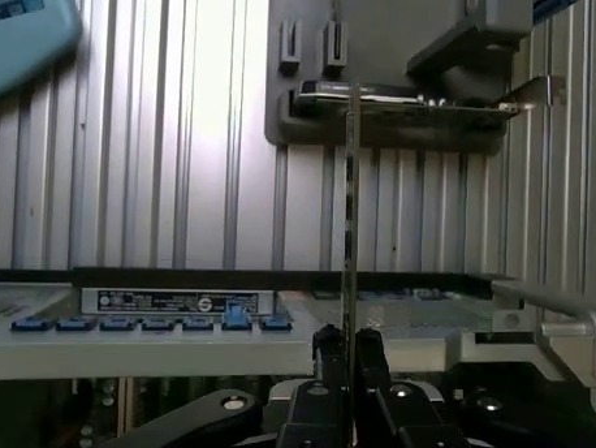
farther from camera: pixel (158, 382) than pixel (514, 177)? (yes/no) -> no
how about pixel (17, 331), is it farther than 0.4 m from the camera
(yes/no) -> no
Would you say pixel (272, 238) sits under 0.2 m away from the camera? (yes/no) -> no
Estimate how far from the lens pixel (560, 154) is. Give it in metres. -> 0.455 m
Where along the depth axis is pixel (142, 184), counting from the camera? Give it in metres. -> 0.401 m
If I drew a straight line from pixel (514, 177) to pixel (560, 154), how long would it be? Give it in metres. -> 0.051 m
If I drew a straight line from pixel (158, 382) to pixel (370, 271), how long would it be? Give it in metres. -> 0.187 m
